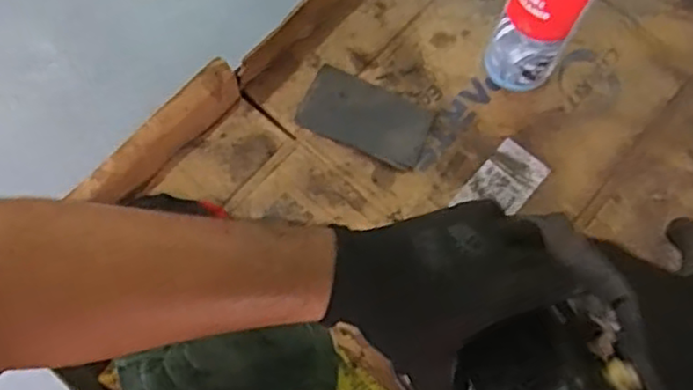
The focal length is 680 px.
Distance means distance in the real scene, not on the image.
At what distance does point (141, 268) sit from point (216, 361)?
19.1 centimetres

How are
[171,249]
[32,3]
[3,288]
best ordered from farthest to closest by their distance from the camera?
[32,3]
[171,249]
[3,288]

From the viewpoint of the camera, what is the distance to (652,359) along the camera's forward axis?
0.962 ft

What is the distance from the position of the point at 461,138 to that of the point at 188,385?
33.5cm

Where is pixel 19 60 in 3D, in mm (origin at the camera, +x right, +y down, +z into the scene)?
(-810, -334, 1663)

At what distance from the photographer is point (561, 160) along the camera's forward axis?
0.656 meters

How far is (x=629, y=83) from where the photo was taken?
69.8 cm

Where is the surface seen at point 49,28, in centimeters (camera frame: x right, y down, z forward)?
(-80.4, -45.1, 182.3)

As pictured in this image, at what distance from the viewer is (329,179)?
624 millimetres

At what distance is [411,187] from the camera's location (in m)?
0.626

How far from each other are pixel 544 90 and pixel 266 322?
41.4 cm

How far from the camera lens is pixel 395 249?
43.4 cm

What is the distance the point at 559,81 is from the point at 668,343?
1.437 ft

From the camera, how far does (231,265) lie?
1.245 ft

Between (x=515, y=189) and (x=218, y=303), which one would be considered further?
(x=515, y=189)

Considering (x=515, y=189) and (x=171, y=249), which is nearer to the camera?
(x=171, y=249)

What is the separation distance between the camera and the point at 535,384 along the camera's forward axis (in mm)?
389

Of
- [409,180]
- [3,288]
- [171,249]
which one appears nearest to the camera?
[3,288]

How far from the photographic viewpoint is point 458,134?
25.91 inches

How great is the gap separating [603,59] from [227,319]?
0.501 m

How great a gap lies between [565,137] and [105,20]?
1531 millimetres

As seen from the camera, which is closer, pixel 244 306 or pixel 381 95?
pixel 244 306

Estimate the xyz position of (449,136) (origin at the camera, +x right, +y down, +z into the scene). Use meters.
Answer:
(0.097, -0.055, 0.656)
